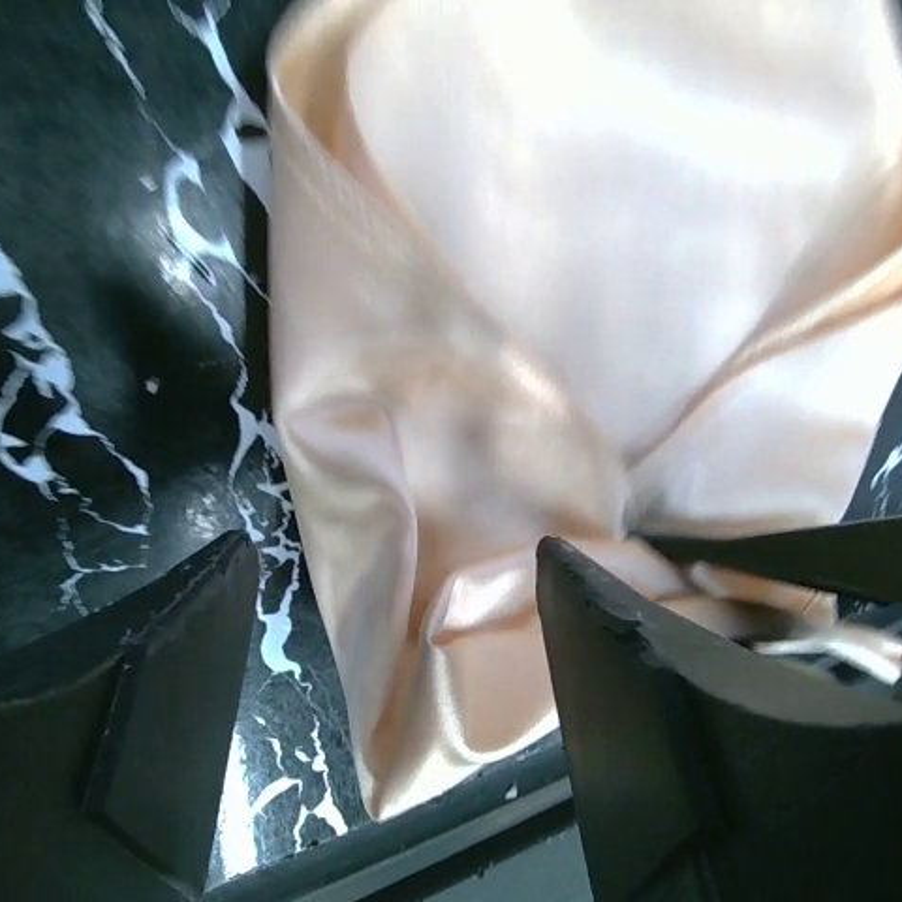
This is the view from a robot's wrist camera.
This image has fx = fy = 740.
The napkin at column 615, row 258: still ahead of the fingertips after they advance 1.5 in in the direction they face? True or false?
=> true
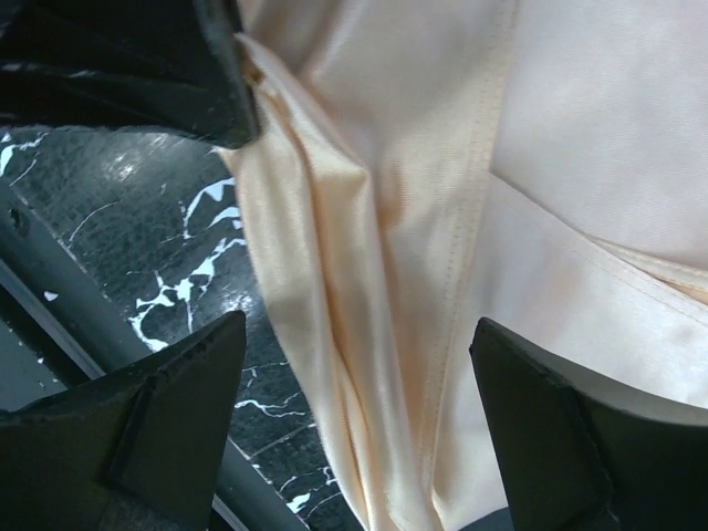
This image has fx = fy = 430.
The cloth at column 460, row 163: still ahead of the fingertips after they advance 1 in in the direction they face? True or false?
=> true
